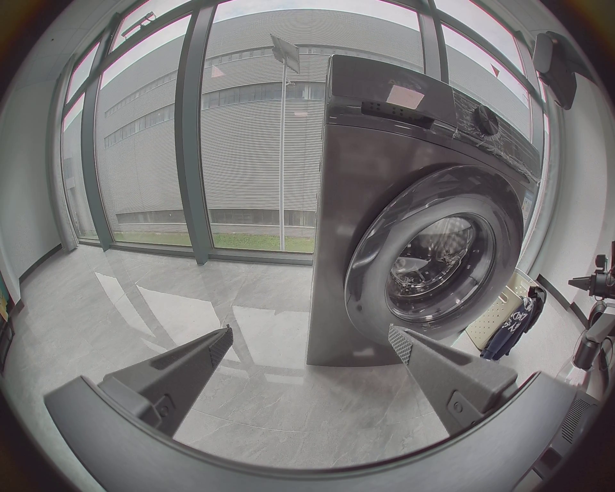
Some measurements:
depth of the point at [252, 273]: 1.046 m.
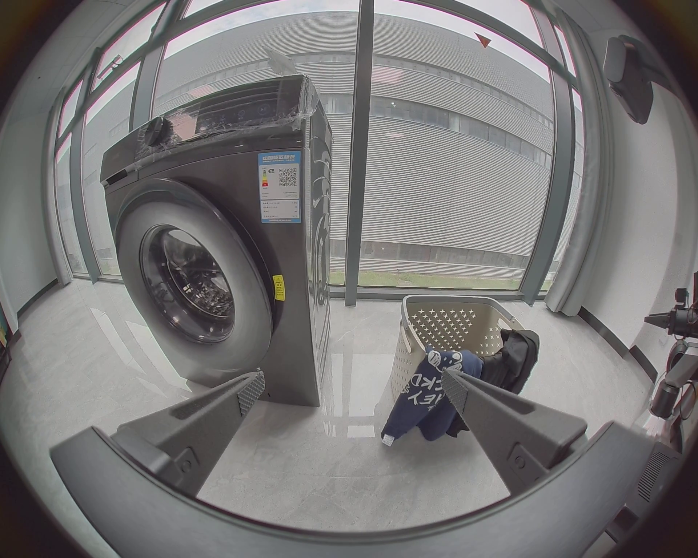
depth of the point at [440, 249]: 1.152 m.
